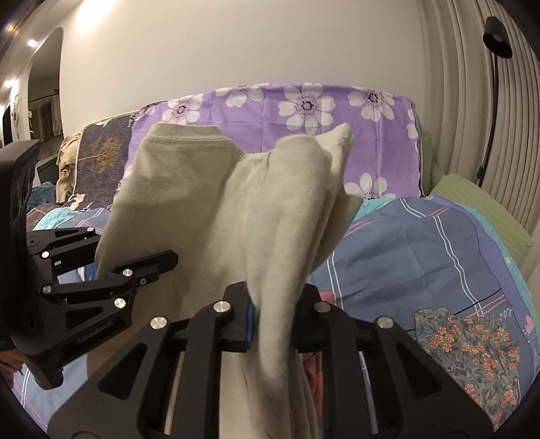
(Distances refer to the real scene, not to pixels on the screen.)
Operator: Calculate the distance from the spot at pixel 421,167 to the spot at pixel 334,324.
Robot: From the spot at pixel 421,167 to the spot at pixel 334,324 it is 0.991 metres.
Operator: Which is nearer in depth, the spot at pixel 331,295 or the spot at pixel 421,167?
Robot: When the spot at pixel 331,295 and the spot at pixel 421,167 are compared by distance to the camera, the closer is the spot at pixel 331,295.
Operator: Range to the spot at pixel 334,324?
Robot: The depth at the spot at pixel 334,324 is 0.068 metres.
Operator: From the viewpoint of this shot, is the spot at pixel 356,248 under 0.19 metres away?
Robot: no
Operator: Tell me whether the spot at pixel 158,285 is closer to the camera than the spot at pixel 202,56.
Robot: yes
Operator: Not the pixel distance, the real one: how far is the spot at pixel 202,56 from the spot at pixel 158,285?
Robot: The spot at pixel 202,56 and the spot at pixel 158,285 are 1.138 metres apart.
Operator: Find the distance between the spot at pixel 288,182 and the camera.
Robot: The image puts the spot at pixel 288,182 at a depth of 0.090 metres.
